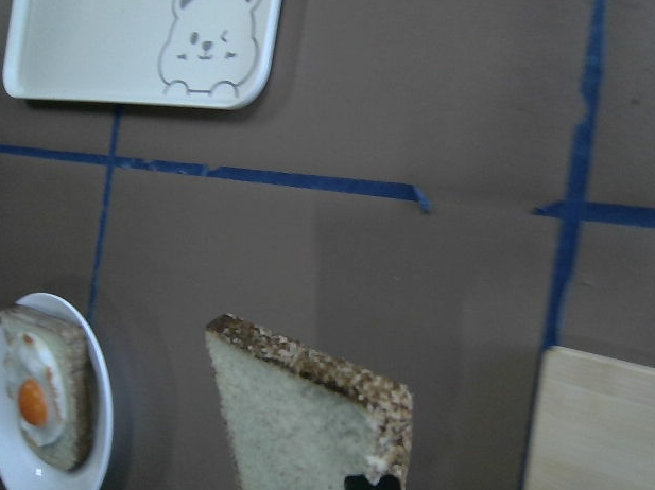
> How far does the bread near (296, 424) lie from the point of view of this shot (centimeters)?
15.5
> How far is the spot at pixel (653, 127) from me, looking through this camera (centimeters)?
24.5
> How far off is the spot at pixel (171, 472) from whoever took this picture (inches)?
15.6
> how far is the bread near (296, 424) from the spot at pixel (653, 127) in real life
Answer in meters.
0.227
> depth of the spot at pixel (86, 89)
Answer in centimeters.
48.2
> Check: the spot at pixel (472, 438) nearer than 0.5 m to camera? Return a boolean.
True
